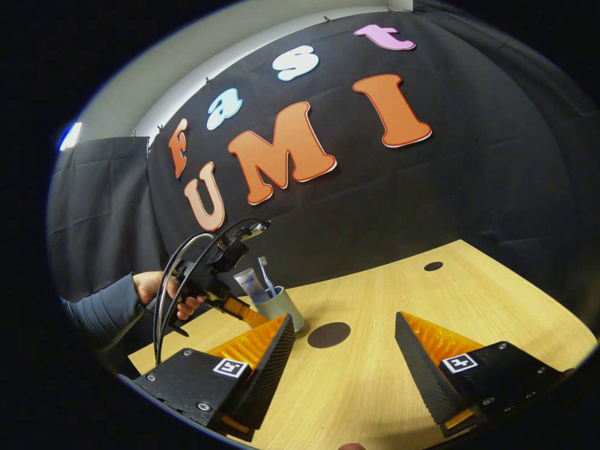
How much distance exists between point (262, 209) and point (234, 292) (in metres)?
0.519

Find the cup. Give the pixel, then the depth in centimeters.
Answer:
(278, 307), 36.5 centimeters

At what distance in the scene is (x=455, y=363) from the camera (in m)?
0.047

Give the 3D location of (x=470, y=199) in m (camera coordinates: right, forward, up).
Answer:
(0.479, 0.418, 0.091)

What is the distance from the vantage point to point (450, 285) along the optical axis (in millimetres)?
293

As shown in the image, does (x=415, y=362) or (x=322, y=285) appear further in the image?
(x=322, y=285)

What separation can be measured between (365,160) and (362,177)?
2.38 inches

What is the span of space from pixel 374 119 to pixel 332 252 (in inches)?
19.82

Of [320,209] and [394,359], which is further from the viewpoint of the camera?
[320,209]

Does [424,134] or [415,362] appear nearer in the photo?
[415,362]

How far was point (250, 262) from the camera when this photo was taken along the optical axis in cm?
83.8

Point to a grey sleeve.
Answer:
(103, 309)

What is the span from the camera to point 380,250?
1.949ft

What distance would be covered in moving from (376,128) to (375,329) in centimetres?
57.5

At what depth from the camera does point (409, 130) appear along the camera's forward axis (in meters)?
0.447

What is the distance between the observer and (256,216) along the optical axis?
75.7cm

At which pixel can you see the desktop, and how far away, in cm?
[437, 300], 27.7 cm

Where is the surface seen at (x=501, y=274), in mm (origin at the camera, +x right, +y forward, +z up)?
(364, 216, -104)

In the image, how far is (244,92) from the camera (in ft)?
2.210

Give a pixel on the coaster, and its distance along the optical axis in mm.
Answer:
(328, 334), 333 mm

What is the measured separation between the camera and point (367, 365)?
7.98 inches
